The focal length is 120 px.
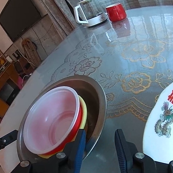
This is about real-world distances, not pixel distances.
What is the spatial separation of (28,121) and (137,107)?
0.594 ft

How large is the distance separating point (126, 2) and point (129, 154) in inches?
44.38

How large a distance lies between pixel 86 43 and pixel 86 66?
18.1 cm

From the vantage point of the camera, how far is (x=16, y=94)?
264.7 centimetres

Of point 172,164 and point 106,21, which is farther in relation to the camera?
point 106,21

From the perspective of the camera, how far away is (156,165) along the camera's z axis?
0.192 ft

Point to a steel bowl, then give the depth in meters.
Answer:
(97, 96), 0.161 meters

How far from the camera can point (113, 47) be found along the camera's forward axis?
0.349 m

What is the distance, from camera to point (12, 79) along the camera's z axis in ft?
7.874

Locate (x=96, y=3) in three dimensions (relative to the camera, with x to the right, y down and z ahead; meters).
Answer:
(0.038, -0.459, 0.558)

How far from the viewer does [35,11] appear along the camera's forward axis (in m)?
1.225

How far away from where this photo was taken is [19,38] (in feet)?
5.742

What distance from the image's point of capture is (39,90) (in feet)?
1.259

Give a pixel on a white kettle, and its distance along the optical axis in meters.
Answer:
(90, 12), 0.588 meters

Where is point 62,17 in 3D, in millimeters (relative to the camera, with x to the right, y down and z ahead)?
(-267, -722, 1112)

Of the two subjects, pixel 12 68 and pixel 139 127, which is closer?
pixel 139 127

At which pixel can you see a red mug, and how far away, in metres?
[115,12], 0.486 metres

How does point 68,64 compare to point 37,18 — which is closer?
point 68,64

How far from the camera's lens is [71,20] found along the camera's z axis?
1.000 meters

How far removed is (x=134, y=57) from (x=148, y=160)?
0.251 m
